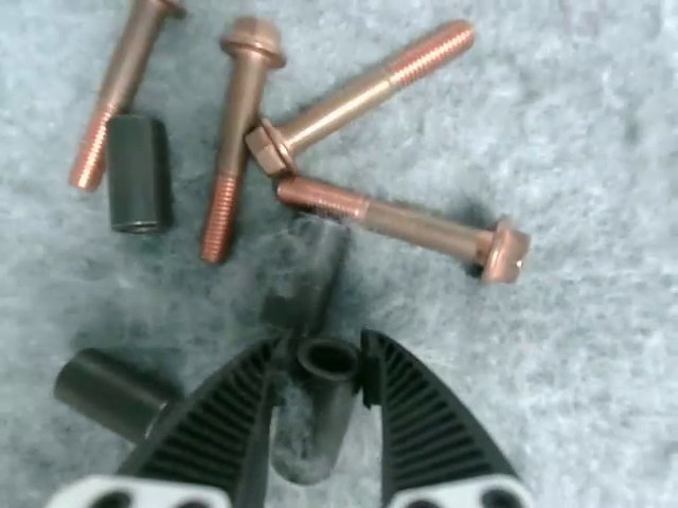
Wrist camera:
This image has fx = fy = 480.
[request] For the log: distance between the surface at <150, 333> and the grey felt tabletop near <593, 127> (centimeters)? A rough figure will do. Tell me briefly.
[reply] About 15 cm.
[request] For the log: distance between the surface at <442, 192> and the surface at <196, 359> (centimeters)? A rough figure will do. Tell me briefly.
[reply] About 9 cm.
[request] For the log: distance between the surface at <457, 271> and the surface at <440, 443> (centimeters)? A rough figure will do. Tell me briefly.
[reply] About 6 cm.
[request] For the log: distance between the surface at <545, 341> and the surface at <397, 473> (centimeters)? A rough figure will do. Tell me briefly.
[reply] About 7 cm.
[request] Need depth of the surface at <442, 192> from the camera. In centimeters, please. A rough figure will do. Tell me briefly.
[reply] 14 cm, roughly.
[request] From where this photo was taken, how far away is the surface at <440, 443> (centimeters)? A rough figure will do. Tell me briefly.
[reply] 9 cm.
[request] For this image, determine the depth of the surface at <196, 359>. In centimeters, please. A rough figure will do. Tell me briefly.
[reply] Roughly 15 cm.
[request] Which is nearer to the camera, would you say: the grey felt tabletop near <593, 127> or the surface at <397, 473>? Tell me briefly.
[reply] The surface at <397, 473> is in front.
